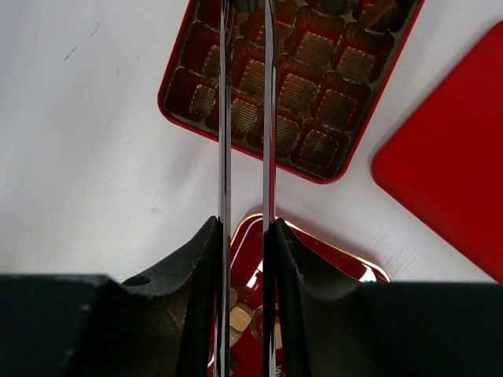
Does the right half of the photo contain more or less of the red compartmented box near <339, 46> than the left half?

more

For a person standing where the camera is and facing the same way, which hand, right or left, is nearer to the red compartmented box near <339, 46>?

right

